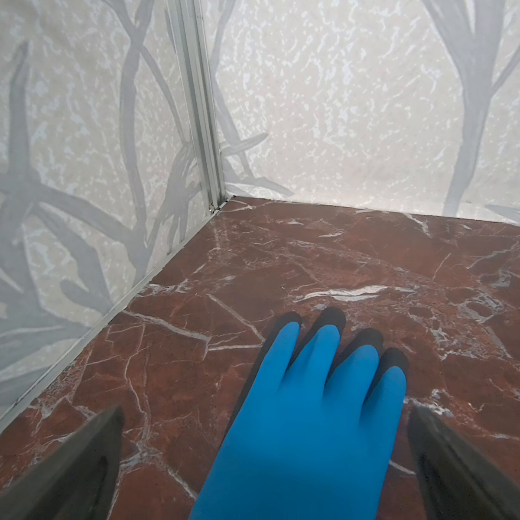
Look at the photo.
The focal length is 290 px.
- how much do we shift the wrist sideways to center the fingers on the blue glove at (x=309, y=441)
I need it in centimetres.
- right: 2.7 cm
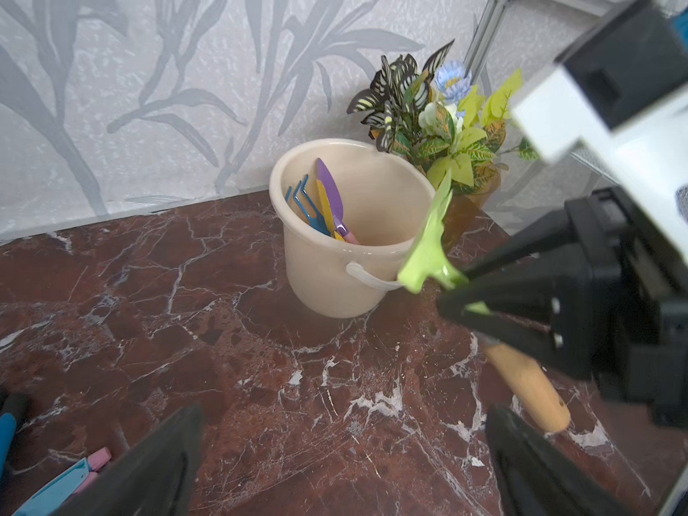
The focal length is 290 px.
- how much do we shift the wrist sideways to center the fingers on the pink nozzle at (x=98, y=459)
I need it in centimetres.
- left: 24.6 cm
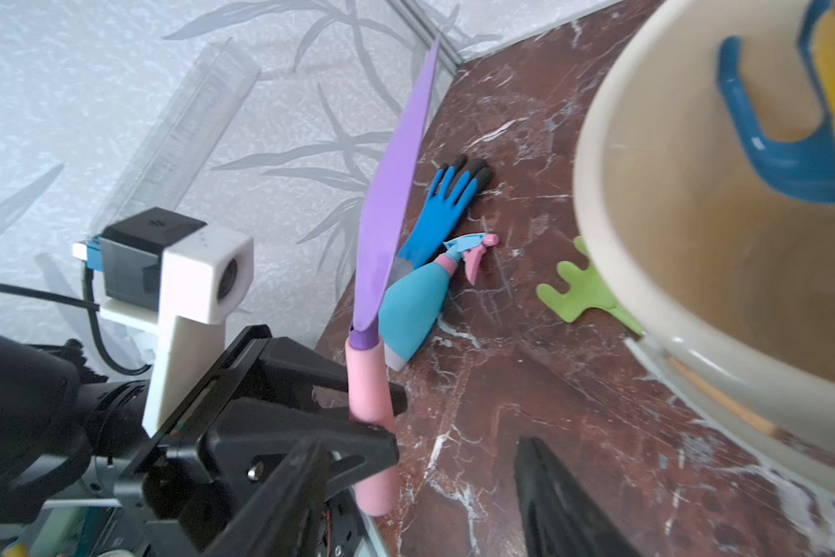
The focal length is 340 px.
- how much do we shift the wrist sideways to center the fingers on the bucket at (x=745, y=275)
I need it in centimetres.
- right: 23.9 cm
